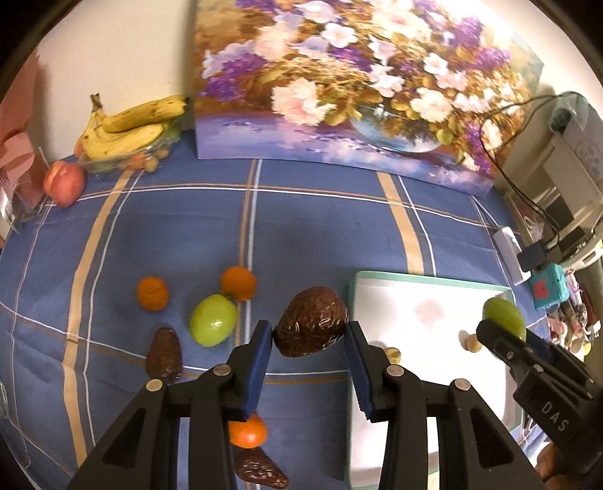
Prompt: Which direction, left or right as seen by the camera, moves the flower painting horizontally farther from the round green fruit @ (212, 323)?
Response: right

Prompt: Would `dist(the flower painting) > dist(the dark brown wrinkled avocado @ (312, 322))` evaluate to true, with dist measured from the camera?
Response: yes

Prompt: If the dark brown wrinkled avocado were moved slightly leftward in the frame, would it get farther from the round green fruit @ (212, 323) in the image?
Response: no

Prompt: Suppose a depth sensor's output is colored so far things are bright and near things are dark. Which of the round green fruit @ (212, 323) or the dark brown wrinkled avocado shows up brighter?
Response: the round green fruit

